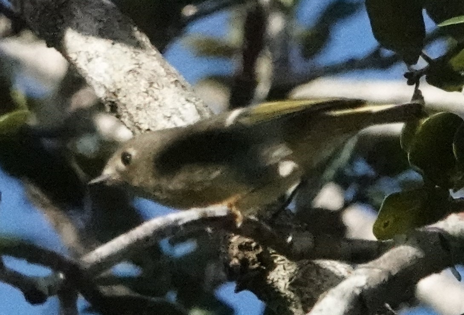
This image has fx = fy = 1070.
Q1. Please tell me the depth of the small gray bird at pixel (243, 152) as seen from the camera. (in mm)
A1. The depth is 353 mm.

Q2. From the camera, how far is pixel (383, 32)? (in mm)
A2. Depth: 292 mm.

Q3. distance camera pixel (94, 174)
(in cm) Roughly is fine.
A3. Approximately 39 cm.

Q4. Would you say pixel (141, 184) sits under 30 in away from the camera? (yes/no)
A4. yes

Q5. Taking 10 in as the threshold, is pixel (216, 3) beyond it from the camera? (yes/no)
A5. yes

